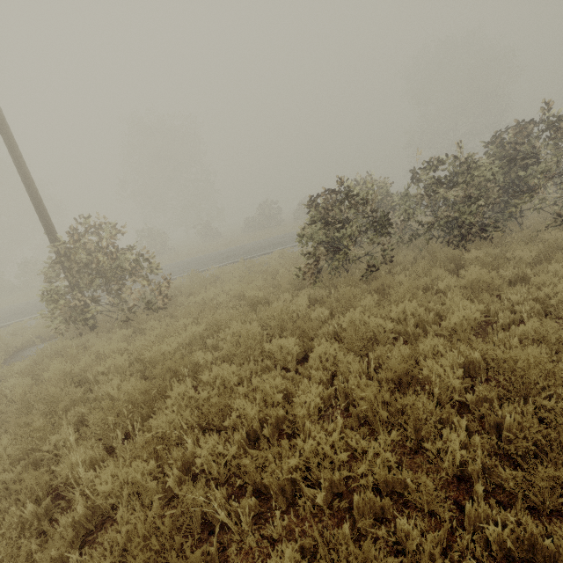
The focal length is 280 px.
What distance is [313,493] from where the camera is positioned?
271 centimetres

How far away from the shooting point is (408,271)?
8109 mm

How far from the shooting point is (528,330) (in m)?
4.12

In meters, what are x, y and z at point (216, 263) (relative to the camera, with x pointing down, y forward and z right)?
(-1.06, 16.52, -3.79)

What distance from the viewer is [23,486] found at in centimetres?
319

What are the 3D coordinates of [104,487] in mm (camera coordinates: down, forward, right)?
(2137, 2916, -1836)

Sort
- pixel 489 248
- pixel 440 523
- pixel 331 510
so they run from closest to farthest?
pixel 440 523 → pixel 331 510 → pixel 489 248

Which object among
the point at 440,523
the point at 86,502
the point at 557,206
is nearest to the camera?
the point at 440,523

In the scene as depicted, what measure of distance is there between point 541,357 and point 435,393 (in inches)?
46.5

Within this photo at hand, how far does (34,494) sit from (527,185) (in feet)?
45.4

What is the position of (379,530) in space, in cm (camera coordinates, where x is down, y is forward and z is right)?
(218, 247, 86)

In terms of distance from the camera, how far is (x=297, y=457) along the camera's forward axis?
2.77 meters

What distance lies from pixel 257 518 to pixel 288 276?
22.4ft

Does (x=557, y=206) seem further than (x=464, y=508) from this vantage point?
Yes

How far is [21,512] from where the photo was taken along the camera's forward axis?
3.00 m

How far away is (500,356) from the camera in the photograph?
345cm

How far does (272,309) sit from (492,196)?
7.10m

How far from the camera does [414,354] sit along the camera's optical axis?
4328 mm

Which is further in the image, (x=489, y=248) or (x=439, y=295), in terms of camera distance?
(x=489, y=248)

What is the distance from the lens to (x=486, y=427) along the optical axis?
3117 mm

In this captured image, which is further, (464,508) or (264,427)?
(264,427)
